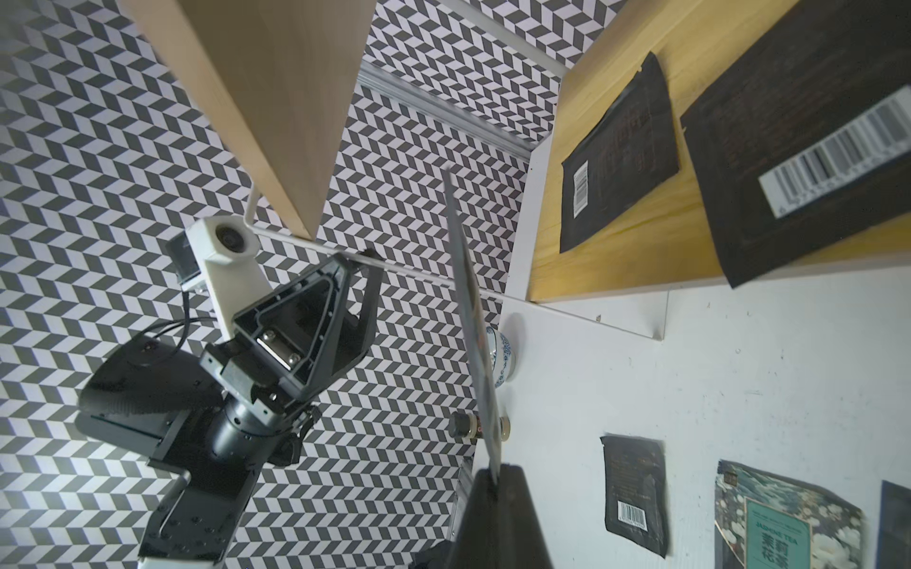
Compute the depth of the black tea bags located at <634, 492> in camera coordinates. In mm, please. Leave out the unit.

302

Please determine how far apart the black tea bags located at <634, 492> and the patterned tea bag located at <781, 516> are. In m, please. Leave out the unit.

0.115

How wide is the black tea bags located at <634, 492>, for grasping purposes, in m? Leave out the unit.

0.062

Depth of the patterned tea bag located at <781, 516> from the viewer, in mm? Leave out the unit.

206

